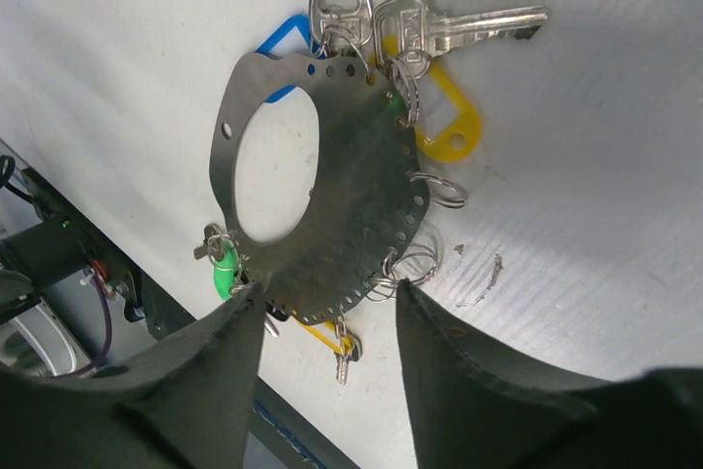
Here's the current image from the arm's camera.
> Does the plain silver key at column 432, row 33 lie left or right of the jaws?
right
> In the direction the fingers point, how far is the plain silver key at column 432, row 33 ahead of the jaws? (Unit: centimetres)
5.5
